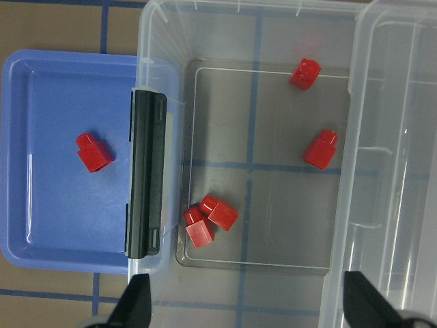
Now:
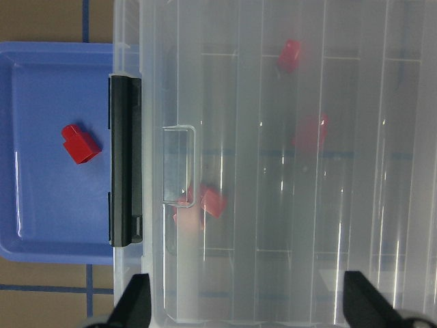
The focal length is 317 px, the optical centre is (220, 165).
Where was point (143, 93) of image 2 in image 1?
[164, 107]
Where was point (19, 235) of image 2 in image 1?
[28, 241]
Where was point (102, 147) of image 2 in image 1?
[115, 157]
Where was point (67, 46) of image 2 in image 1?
[85, 56]
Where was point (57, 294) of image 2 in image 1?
[63, 301]
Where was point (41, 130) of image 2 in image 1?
[56, 137]
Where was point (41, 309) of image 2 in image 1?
[46, 317]
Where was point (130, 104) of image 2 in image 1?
[152, 118]
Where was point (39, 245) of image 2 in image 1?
[48, 252]
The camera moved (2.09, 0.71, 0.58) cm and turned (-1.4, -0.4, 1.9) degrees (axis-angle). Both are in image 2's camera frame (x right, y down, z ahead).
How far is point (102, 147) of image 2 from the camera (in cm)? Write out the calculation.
Same point in image 1: (115, 157)
Lens distortion: small
Corrected for the turn = (115, 157) rotated by (1.4, 0.4, -1.9) degrees = (117, 153)
Parallax in x = 117 - 102 = 15 px
Pixels from centre = 117 - 220 = -103 px
Depth = (focal length * move right - pixels from centre * move ahead) / parallax = (317 * 2.09 - (-103) * 0.58) / 15 = (662.53 - (-59.74)) / 15 = 722.27 / 15 = 48.2 cm
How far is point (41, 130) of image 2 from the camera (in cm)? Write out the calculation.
Same point in image 1: (56, 137)
Lens distortion: small
Corrected for the turn = (56, 137) rotated by (1.4, 0.4, -1.9) degrees = (57, 135)
Parallax in x = 57 - 41 = 16 px
Pixels from centre = 57 - 220 = -163 px
Depth = (focal length * move right - pixels from centre * move ahead) / parallax = (317 * 2.09 - (-163) * 0.58) / 16 = (662.53 - (-94.54)) / 16 = 757.07 / 16 = 47.3 cm
